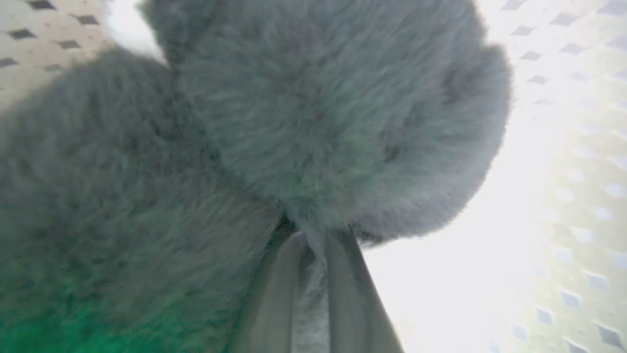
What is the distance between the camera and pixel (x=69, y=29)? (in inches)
4.0
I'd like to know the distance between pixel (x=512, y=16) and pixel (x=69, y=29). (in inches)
8.2
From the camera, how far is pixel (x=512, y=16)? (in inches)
4.3
